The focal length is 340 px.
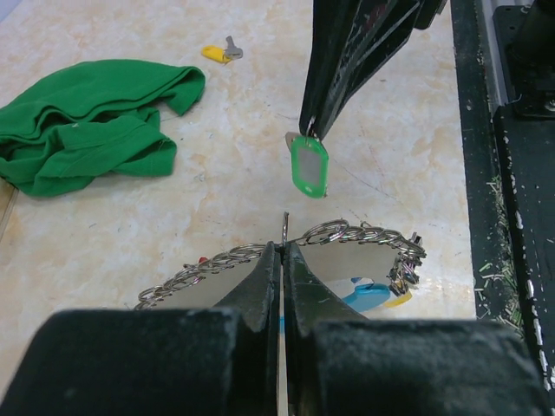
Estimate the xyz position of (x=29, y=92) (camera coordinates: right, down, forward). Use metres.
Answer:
(-0.305, -0.140, 0.404)

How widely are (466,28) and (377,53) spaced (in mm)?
395

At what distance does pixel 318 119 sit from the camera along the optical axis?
16.3 centimetres

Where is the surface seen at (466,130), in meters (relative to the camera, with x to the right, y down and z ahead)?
(0.209, -0.088, 0.380)

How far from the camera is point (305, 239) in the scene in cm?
14.6

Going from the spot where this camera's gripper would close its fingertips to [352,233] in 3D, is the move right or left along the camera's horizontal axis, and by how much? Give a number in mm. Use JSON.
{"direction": "right", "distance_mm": 29}

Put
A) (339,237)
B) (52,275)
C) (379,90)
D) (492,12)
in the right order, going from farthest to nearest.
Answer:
(492,12) > (379,90) > (52,275) > (339,237)

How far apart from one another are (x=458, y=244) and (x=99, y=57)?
1.704 feet

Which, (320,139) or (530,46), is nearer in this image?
(320,139)

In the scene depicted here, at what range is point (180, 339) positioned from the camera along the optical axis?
0.107ft

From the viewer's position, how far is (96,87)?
0.384 metres

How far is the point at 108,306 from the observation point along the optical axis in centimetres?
29.8

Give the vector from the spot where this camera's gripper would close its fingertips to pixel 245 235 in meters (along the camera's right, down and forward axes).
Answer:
(-0.035, 0.006, 0.172)

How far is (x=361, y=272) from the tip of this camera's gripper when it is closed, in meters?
0.043

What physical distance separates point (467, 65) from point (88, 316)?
1.679 feet

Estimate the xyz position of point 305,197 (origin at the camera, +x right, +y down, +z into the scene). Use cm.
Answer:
(2.4, -1.1, 33.6)

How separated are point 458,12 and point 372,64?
42.2 centimetres

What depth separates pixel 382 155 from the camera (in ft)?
1.159

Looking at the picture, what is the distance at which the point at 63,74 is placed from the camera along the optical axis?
41.2 cm

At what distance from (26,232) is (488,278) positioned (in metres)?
0.448

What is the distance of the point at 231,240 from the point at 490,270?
9.30 inches

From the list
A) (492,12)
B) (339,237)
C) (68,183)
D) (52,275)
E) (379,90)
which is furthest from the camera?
(492,12)

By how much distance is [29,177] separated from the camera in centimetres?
33.8

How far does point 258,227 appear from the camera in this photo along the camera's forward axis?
324mm

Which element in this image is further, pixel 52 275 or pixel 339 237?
pixel 52 275

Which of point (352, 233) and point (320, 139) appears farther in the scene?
point (320, 139)

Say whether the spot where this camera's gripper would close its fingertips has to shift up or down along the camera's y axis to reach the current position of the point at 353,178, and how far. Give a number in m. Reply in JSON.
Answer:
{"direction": "up", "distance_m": 0.050}
